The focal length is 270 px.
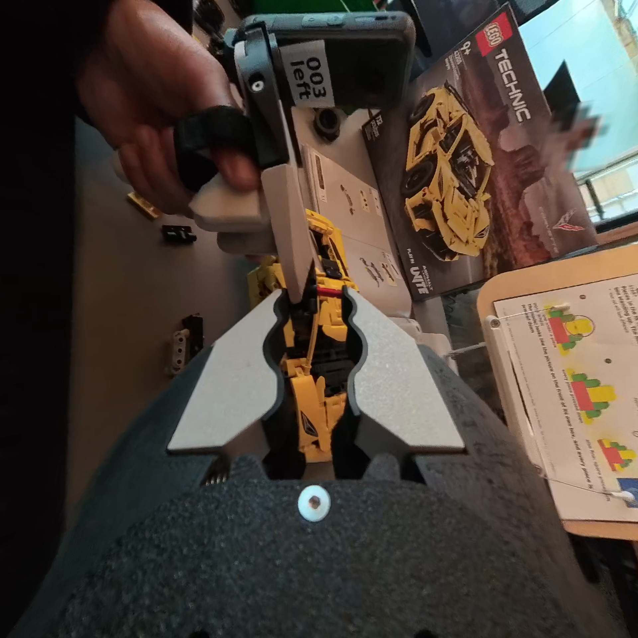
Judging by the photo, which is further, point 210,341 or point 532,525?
point 210,341

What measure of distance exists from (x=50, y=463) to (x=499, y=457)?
0.674ft

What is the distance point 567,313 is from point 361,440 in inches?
17.37

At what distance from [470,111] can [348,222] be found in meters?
0.268

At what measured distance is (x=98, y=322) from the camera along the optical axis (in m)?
0.182

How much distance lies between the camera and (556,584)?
43 millimetres

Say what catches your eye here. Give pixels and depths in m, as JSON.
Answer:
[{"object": "short red axle", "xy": [329, 292], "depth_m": 0.140}, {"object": "printed sheet", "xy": [569, 397], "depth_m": 0.346}, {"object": "instruction booklet", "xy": [348, 221], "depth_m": 0.432}]

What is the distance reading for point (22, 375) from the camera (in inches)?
5.50

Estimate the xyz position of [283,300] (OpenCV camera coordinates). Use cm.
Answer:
(-1.7, -0.9, 12.5)

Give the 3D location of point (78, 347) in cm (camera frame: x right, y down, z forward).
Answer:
(-15.4, 1.8, 17.2)

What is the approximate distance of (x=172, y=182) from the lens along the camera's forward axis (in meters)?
0.161

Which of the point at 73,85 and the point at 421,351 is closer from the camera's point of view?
the point at 421,351

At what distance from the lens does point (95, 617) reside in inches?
1.48

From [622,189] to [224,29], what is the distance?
4.674 meters

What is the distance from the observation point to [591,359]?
13.62 inches

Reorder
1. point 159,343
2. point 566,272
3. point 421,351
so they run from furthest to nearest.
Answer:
1. point 566,272
2. point 159,343
3. point 421,351

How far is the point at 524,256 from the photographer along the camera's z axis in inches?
16.04

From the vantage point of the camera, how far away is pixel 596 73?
3029mm
